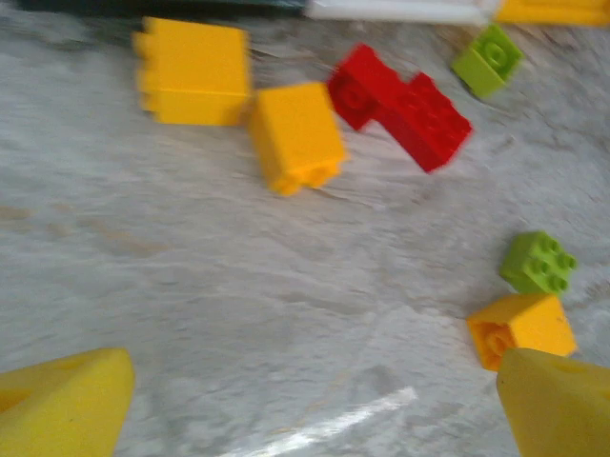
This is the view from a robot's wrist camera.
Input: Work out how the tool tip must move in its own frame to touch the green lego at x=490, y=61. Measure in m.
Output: The fingertips need to go 0.108 m to the right, 0.067 m up and 0.184 m forward.
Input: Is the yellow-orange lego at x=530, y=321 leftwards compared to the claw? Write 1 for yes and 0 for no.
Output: 0
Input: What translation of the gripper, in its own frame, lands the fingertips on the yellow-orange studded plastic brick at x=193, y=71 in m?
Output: The move is 0.050 m to the left, 0.064 m up and 0.095 m forward.
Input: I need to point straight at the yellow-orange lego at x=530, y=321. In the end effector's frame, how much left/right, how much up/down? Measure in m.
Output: To line the gripper up with the yellow-orange lego at x=530, y=321 in its own frame, it should move 0.112 m to the right and 0.054 m down.
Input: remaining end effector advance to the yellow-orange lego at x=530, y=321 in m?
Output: Looks like 0.085 m.
